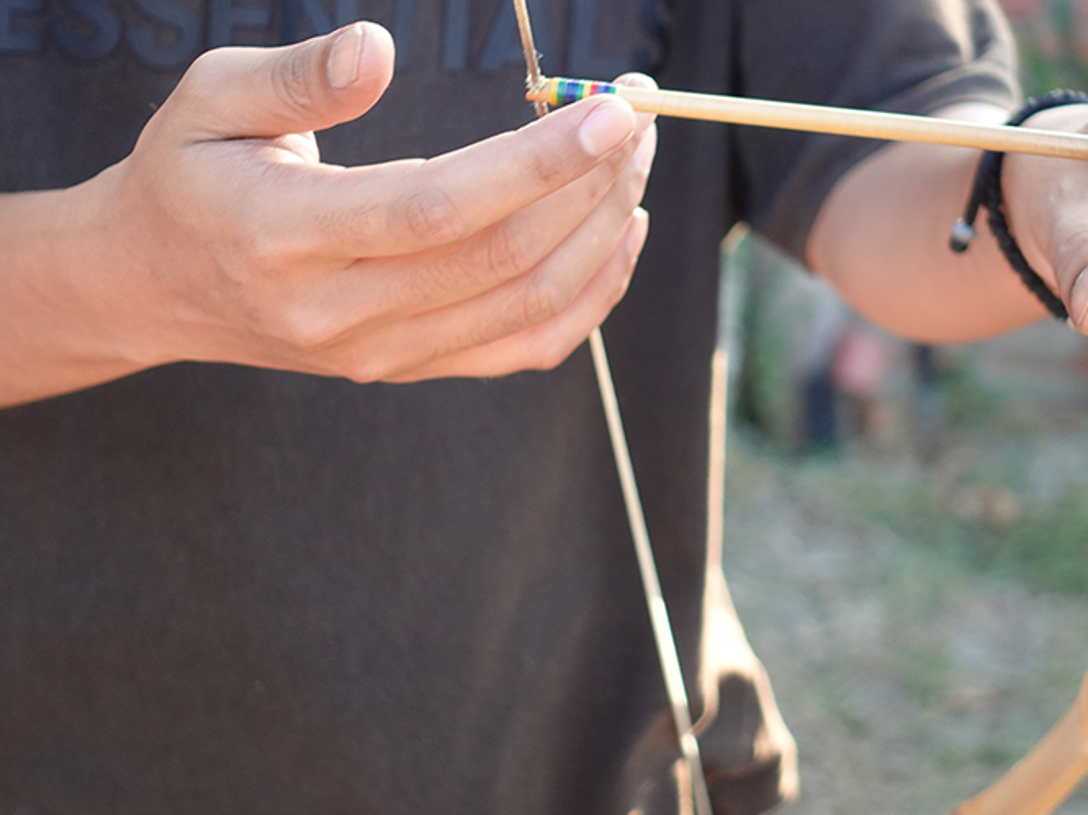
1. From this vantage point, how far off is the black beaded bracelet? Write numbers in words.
sixty centimetres
